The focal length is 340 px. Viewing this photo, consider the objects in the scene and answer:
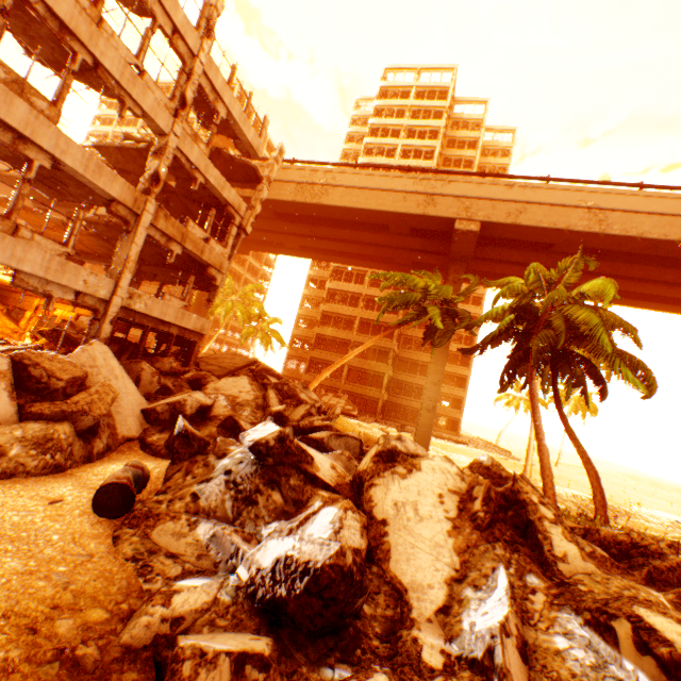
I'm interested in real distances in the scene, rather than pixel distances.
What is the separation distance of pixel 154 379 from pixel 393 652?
10.1 metres

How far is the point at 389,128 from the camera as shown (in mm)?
46125

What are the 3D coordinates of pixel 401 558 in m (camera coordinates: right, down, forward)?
(0.78, 2.79, 4.36)

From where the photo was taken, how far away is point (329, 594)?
3.38 metres

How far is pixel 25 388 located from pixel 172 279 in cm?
1137

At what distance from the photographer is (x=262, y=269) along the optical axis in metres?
66.7

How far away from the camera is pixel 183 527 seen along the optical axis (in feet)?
14.8

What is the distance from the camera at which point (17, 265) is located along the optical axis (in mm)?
8328

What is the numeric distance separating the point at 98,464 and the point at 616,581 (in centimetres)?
846

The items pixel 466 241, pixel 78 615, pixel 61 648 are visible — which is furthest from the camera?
pixel 466 241

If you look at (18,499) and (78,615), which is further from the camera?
(18,499)

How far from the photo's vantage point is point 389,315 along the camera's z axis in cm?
4112

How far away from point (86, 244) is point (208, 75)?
10.6 meters

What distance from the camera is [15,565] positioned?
3.39 meters

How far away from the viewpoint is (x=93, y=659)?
2.72m

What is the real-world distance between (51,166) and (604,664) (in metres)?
13.4

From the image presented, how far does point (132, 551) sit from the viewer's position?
422cm

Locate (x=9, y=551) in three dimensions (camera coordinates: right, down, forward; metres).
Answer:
(-3.52, 2.24, 3.62)

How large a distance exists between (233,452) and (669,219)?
90.5 ft

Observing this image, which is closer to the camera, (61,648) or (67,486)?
(61,648)

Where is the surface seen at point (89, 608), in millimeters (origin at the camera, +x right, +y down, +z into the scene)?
(-2386, 2548, 3242)

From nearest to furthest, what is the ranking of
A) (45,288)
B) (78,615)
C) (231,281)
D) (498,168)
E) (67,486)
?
(78,615) → (67,486) → (45,288) → (231,281) → (498,168)

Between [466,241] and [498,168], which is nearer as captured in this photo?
[466,241]
